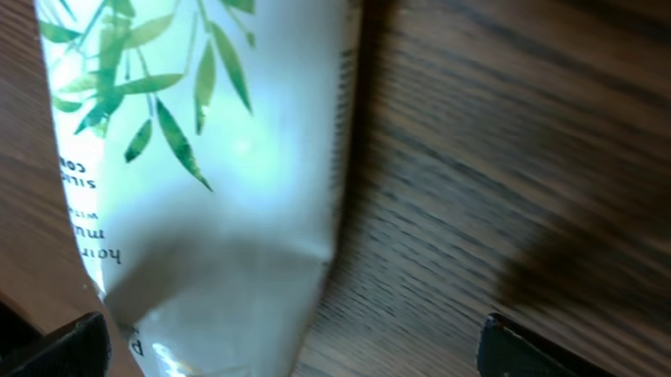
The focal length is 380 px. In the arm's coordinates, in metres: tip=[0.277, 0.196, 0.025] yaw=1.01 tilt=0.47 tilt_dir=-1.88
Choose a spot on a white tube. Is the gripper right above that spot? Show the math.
White tube: at (203, 72)
Spot straight below the gripper: (294, 329)
Gap right in the image ≈ -0.016 m
Gap up in the image ≈ 0.063 m
Image right, in the arm's axes = (cos(yaw), sin(yaw)) = (cos(1.01), sin(1.01)) = (0.532, 0.847)
Image up, in the arm's axes = (-sin(yaw), cos(yaw)) = (-0.847, 0.532)
Move = gap right × image right + gap up × image up = -0.016 × (0.532, 0.847) + 0.063 × (-0.847, 0.532) = (-0.062, 0.020) m
New position = tip + move = (0.277, 0.196) + (-0.062, 0.020) = (0.215, 0.216) m
Length of the move = √((-0.062)² + 0.020²) = 0.065 m
Lined up (within 0.02 m)? 0.065 ≥ 0.02, so no
